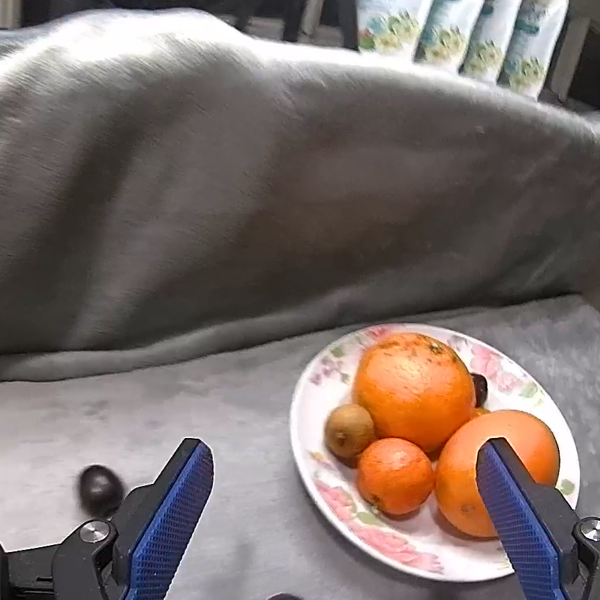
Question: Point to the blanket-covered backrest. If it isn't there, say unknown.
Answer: <187, 182>

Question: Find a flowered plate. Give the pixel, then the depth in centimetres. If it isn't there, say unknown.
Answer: <530, 388>, 27.9 cm

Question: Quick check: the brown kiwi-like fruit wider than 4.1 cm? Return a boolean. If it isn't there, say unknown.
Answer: false

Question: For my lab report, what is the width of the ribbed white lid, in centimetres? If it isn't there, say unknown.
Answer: unknown

